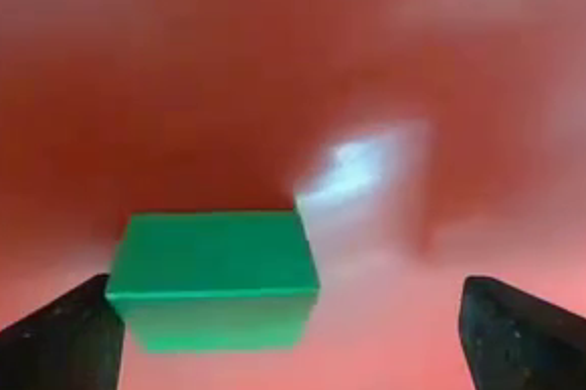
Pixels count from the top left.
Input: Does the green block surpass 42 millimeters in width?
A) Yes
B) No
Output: B) No
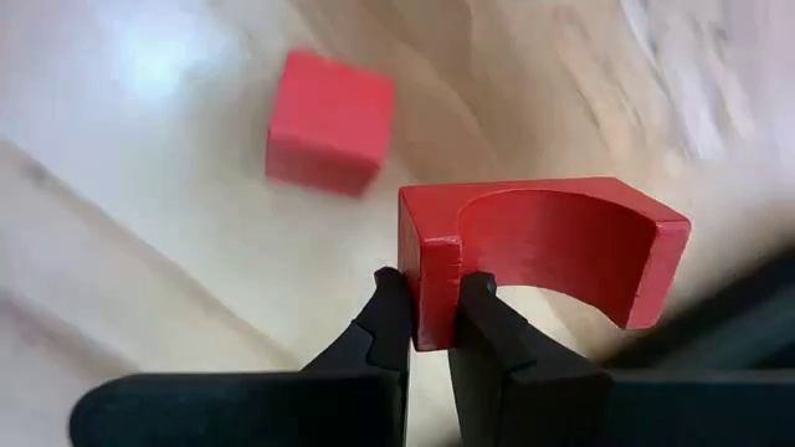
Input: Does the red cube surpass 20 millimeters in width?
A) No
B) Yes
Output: B) Yes
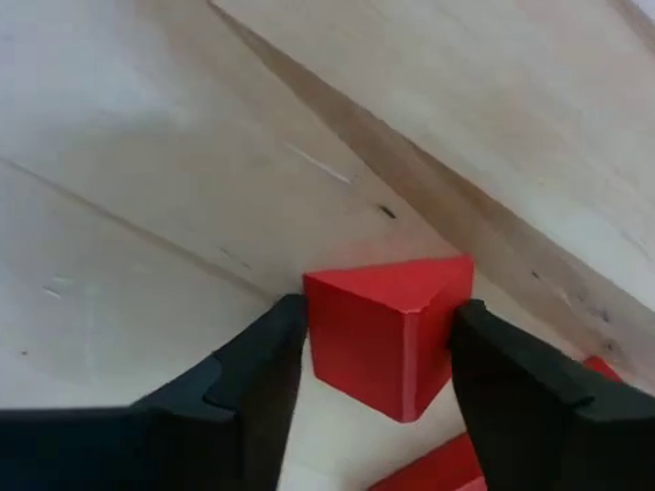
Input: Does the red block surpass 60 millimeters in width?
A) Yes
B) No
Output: B) No
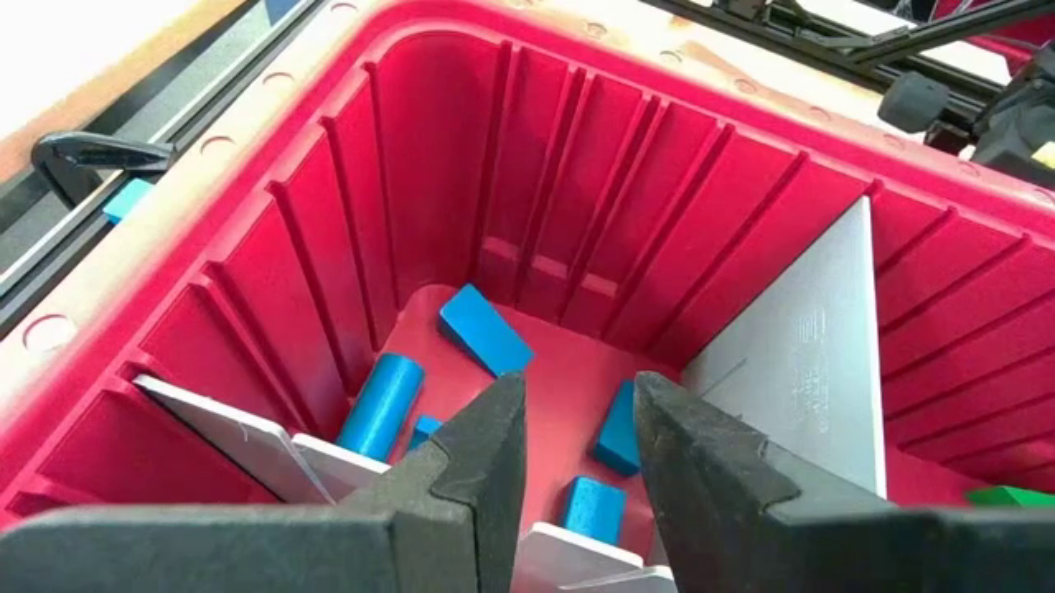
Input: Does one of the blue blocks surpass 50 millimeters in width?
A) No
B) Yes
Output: A) No
